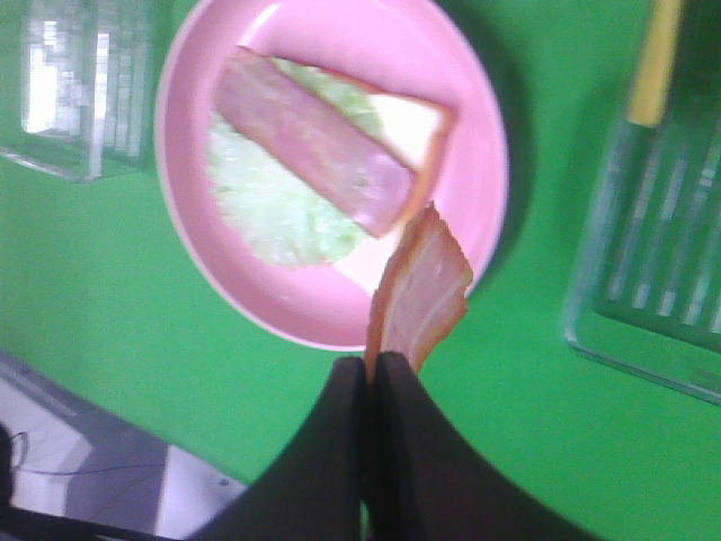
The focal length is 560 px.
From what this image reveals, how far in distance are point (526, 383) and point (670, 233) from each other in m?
0.105

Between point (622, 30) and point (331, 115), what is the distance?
0.139 metres

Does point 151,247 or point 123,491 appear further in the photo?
point 123,491

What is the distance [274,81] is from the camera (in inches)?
11.75

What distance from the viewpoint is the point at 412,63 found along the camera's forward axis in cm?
29.1

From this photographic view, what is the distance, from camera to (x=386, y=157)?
0.920 ft

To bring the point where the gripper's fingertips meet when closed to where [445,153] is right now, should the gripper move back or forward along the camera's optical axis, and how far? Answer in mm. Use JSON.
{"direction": "forward", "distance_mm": 171}

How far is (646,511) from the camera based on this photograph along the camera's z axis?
0.288 m

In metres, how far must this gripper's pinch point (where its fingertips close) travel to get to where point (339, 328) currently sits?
0.207

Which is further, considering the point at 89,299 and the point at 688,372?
the point at 89,299

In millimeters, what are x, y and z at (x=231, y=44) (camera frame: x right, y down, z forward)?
(-74, -118, 326)

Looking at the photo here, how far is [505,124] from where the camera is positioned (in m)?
0.284

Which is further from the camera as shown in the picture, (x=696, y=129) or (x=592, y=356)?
(x=592, y=356)

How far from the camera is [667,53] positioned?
177mm

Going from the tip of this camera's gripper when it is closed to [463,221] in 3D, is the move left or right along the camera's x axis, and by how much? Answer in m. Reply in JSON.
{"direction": "right", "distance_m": 0.054}

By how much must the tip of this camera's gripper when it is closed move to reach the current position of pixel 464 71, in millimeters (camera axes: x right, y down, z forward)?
(49, -116, 148)

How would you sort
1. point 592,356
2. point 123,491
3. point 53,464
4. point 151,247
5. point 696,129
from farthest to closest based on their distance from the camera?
point 123,491
point 53,464
point 151,247
point 592,356
point 696,129

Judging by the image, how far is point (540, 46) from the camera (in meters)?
0.271

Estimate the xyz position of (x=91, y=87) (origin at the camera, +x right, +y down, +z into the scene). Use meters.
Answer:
(-0.186, -0.113, 0.394)

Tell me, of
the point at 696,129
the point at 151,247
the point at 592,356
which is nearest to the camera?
the point at 696,129

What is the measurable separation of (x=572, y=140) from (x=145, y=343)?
0.331m

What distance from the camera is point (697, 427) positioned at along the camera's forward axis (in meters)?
0.271

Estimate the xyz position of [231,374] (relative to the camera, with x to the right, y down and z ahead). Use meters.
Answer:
(-0.091, 0.088, 0.398)

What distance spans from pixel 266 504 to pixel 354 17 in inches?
10.92

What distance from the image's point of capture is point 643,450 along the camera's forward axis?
11.18 inches

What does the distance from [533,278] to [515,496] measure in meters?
0.236

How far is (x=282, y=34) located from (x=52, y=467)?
35.23 inches
